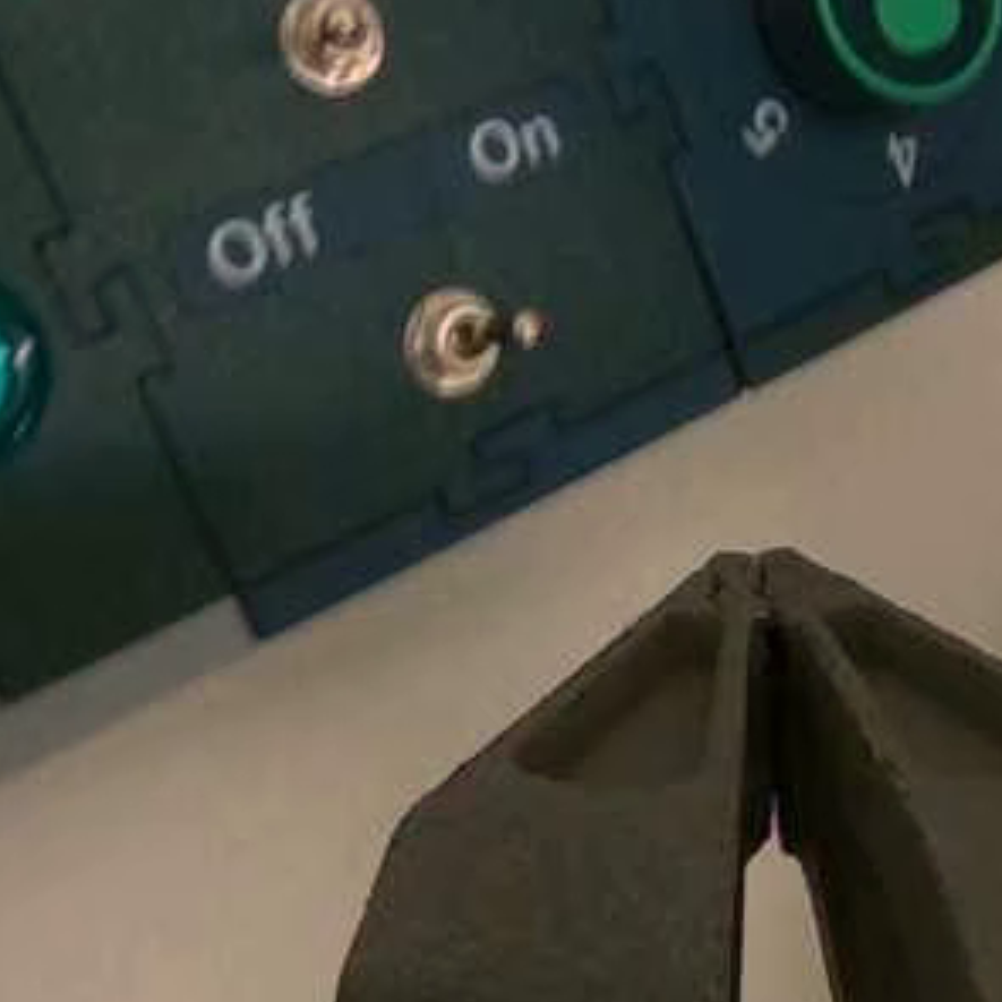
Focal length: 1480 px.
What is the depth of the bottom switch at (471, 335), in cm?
24.4
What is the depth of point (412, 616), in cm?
33.6
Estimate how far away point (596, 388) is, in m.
0.262
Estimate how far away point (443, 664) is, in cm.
34.0
